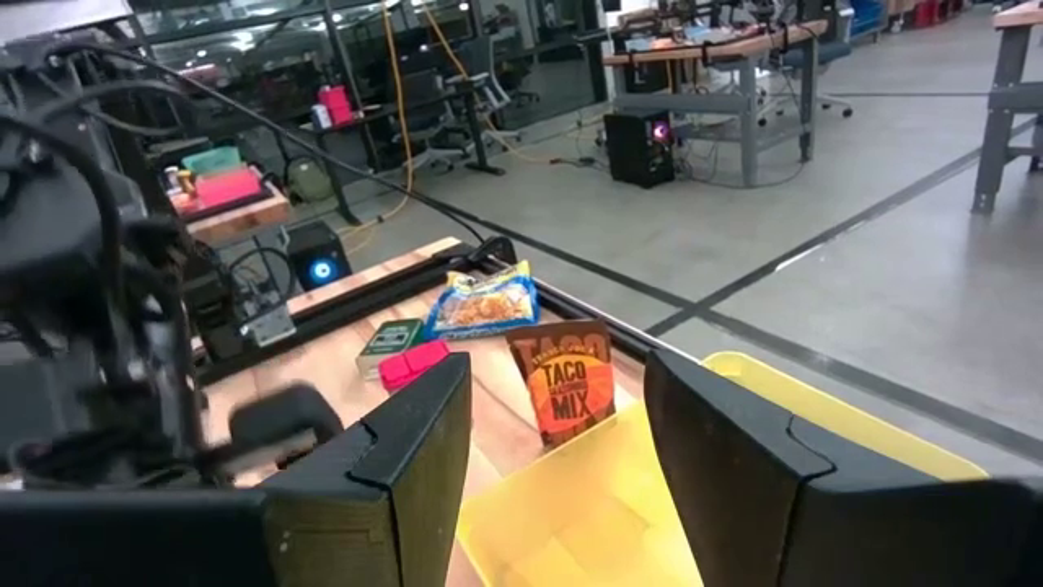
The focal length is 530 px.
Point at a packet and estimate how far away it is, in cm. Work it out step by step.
Position in the image: (563, 349)
Edges: (530, 389), (609, 361)
Apparent span = sqrt((609 - 530)^2 + (389 - 361)^2) = 84 px
True span ≈ 6.8 cm
Depth = focal length * true span / apparent span = 530 * 6.8 / 84 = 42.9 cm
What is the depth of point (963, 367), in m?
1.614
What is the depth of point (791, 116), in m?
3.545
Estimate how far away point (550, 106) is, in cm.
576.5
